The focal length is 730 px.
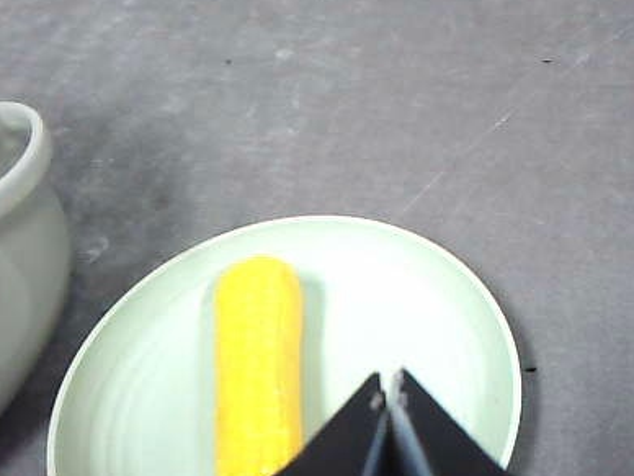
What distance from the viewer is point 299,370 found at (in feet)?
1.09

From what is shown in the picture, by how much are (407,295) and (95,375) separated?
0.15 metres

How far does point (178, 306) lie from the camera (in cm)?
37.8

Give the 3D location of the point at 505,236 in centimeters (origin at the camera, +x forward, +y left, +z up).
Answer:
(38.8, -10.1, 0.1)

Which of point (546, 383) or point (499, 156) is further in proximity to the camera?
point (499, 156)

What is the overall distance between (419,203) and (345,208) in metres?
0.04

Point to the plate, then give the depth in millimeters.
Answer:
(459, 324), 341 millimeters

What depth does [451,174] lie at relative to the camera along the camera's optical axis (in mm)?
428

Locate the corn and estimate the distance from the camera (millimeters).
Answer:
[258, 373], 307 millimeters

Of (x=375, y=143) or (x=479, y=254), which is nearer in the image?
(x=479, y=254)

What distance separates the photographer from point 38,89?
22.00 inches

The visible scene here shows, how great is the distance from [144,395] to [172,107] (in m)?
0.23

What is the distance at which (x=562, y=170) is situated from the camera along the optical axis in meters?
0.41

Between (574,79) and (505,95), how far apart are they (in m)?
0.05

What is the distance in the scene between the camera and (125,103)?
20.89 inches

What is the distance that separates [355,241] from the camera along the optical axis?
0.38 metres

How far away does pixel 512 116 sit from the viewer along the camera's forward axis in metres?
0.45

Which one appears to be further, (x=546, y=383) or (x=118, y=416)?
(x=118, y=416)

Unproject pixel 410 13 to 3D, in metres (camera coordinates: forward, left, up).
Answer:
(0.553, -0.071, 0.169)
